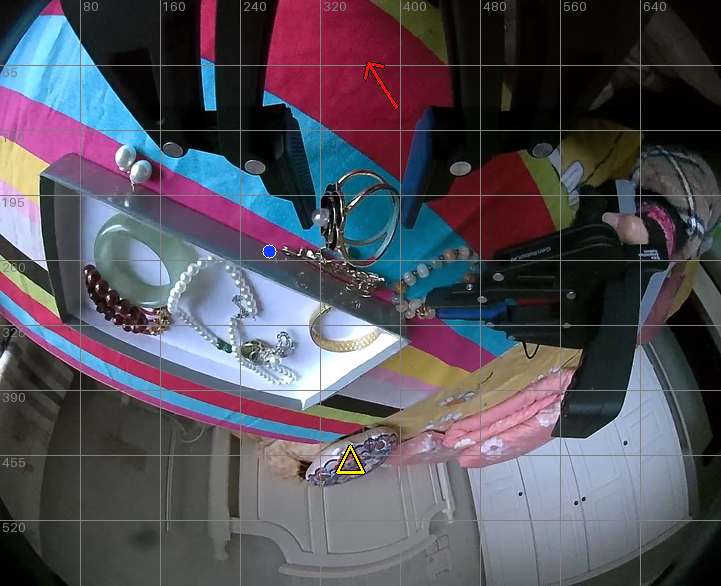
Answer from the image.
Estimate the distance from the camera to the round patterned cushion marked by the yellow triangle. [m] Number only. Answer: 0.790
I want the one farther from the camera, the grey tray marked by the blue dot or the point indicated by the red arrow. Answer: grey tray marked by the blue dot
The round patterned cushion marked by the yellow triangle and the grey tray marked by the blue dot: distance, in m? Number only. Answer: 0.856
